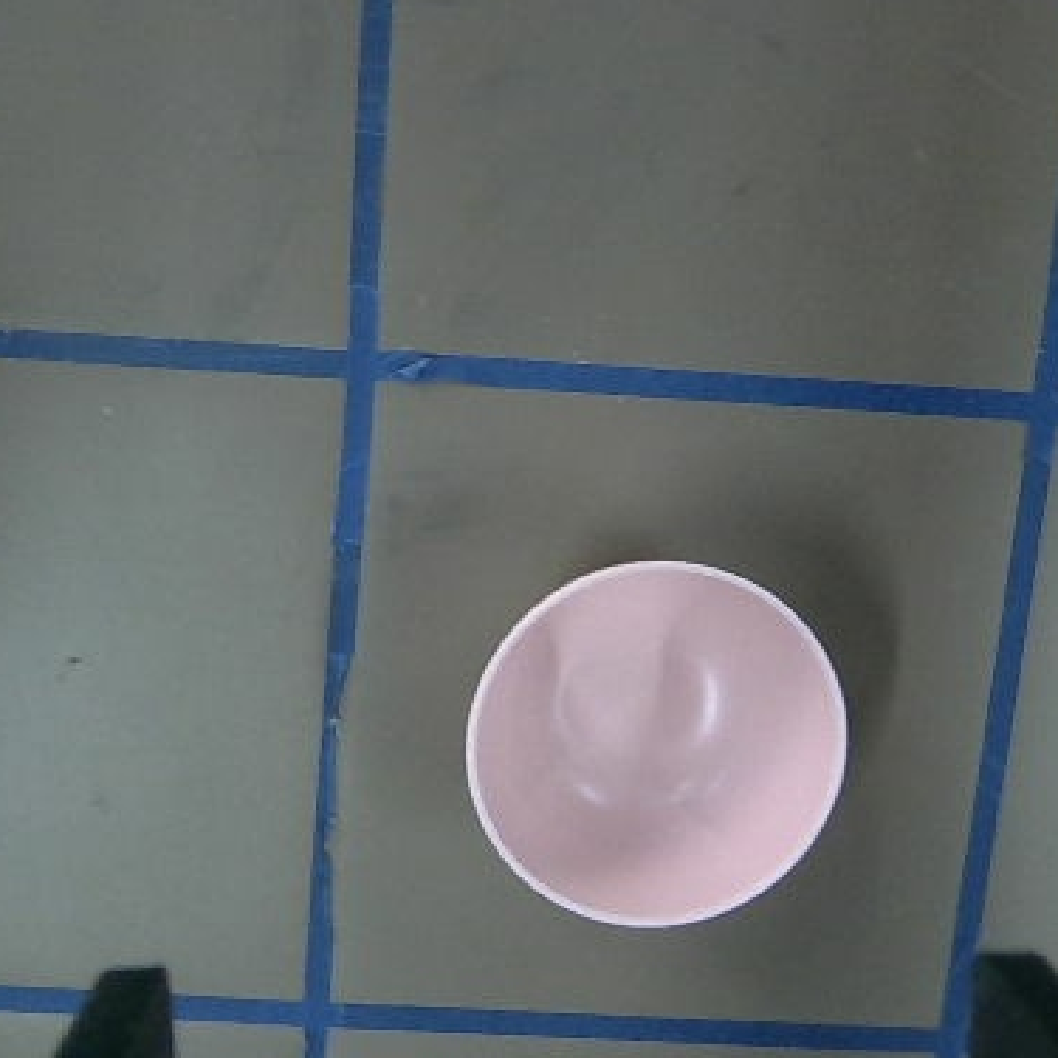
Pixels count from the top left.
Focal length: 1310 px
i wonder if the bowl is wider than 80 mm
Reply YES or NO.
YES

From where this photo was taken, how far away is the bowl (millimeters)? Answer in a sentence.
Seen from the camera, the bowl lies at a depth of 464 mm.

